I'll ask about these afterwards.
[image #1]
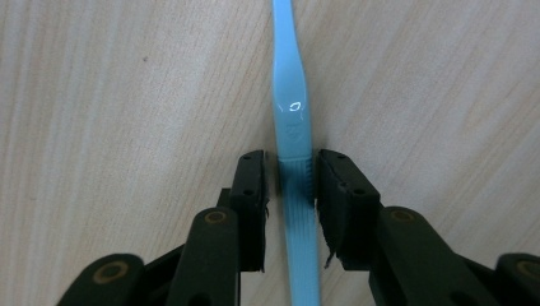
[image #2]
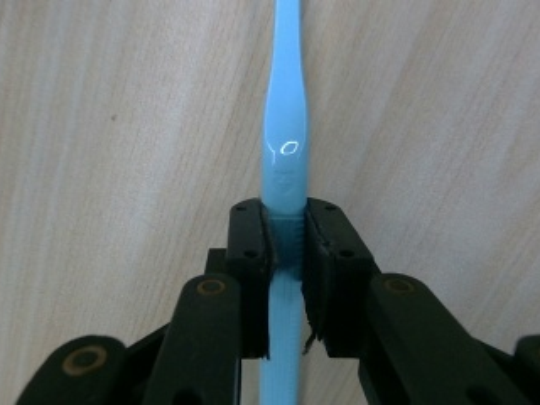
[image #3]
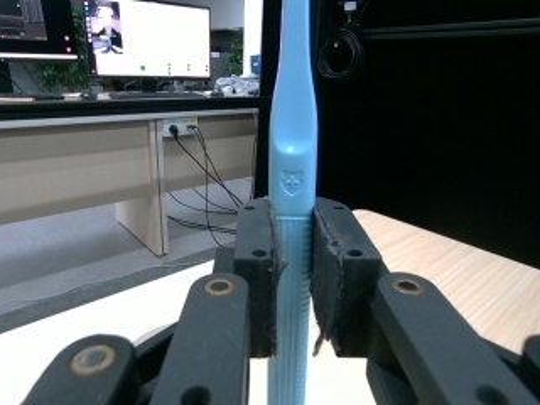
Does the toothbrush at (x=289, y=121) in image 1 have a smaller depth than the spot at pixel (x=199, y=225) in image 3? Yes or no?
Yes.

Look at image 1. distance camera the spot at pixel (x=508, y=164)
4.4 inches.

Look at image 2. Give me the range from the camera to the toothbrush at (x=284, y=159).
3.6 inches.

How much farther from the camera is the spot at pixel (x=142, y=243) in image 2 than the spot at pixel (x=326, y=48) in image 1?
1.0 inches.

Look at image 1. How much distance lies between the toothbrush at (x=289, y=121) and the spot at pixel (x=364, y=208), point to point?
1.4 inches.

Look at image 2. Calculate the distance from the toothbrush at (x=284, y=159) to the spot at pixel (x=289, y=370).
2.4 inches.

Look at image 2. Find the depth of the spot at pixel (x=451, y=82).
4.3 inches.

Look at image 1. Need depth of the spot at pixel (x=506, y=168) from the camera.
4.4 inches.

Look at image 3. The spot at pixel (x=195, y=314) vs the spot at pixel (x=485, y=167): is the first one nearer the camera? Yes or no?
Yes.

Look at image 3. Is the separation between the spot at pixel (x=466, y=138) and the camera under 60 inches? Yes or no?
Yes.

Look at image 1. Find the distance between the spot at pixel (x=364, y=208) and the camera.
2.7 inches.

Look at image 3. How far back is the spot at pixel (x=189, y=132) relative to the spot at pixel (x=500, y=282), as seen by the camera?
42.4 inches.

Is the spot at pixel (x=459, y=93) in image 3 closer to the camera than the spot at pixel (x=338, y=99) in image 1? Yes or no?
No.

